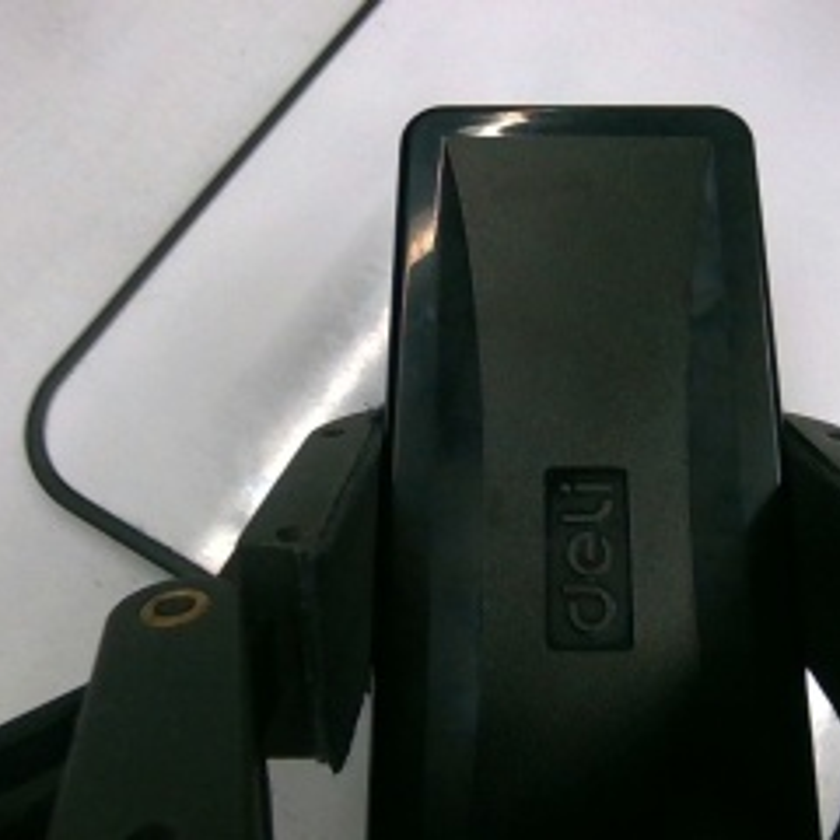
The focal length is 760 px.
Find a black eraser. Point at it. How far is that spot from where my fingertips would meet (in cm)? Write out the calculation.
Where the fingertips would meet: pixel (576, 470), depth ≈ 11.4 cm
Black eraser: pixel (582, 474), depth ≈ 8.2 cm
Ahead = object depth - fingertip depth = 8.2 - 11.4 = -3.2 cm
Right of the fingertips ≈ -0.2 cm
Down from the fingertips ≈ -0.2 cm
Total distance = sqrt(ahead^2 + right^2 + down^2) = sqrt((-3.2)^2 + (-0.2)^2 + (-0.2)^2) = 3.2 cm
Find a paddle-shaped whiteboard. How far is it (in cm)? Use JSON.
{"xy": [204, 264], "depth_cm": 15.3}
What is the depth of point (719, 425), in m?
0.085
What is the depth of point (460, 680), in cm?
7.3
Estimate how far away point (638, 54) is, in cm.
17.6
